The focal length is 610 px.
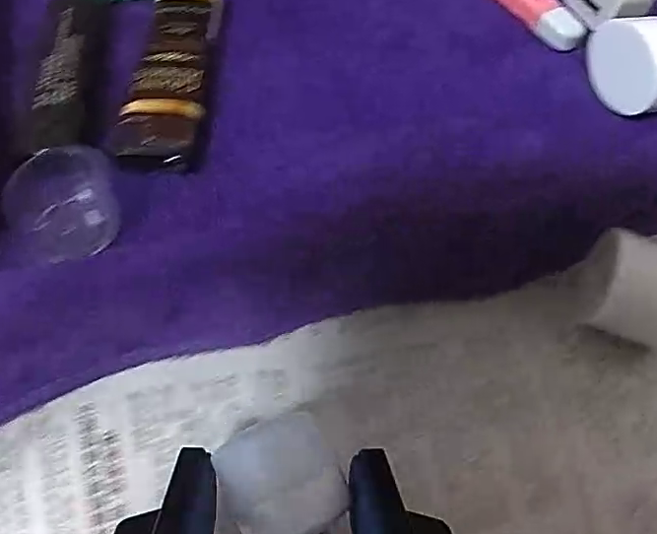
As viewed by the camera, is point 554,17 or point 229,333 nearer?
point 229,333

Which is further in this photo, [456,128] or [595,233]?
[456,128]

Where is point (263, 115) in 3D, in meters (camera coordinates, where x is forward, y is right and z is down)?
(0.181, -0.019, -0.047)

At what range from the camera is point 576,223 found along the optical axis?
0.15 m

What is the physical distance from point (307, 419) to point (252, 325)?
0.118 feet

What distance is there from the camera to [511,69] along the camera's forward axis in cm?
20.7

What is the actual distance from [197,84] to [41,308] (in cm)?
8.6

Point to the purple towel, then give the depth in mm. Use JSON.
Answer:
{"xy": [340, 142], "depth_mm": 179}

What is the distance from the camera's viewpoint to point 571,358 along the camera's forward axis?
16.0 cm

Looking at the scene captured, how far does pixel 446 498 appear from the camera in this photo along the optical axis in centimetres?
13.7

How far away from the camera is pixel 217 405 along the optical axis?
0.467 feet

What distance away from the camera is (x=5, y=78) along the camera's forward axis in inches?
6.95

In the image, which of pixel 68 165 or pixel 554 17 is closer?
pixel 68 165

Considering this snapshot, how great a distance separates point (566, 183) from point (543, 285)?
0.04 m

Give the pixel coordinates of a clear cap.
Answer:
[61, 213]

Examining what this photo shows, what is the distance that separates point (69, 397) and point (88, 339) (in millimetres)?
19

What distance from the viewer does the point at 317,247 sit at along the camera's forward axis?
0.432 feet

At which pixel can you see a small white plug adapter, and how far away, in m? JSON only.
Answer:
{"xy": [283, 479], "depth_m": 0.107}

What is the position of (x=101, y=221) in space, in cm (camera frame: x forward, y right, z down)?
(15.4, -6.1, -1.3)

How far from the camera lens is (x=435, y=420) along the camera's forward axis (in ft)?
0.48
